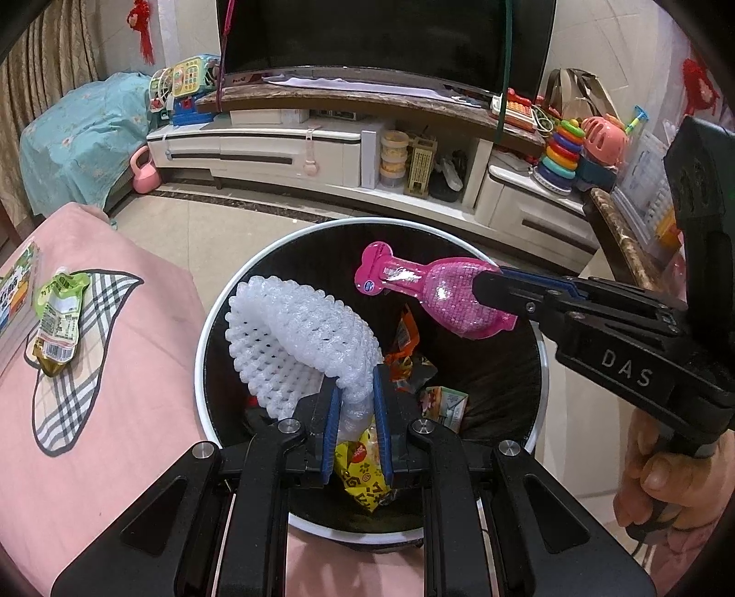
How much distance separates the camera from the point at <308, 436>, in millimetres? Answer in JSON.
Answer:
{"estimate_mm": 77}
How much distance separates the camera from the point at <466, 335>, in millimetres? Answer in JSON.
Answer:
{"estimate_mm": 154}
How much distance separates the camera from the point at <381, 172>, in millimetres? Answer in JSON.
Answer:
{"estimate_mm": 904}
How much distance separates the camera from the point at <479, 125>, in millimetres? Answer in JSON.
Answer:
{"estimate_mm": 634}
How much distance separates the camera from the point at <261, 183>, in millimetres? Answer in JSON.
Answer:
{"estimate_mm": 1074}
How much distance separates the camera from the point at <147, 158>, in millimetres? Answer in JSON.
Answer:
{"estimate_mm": 1087}
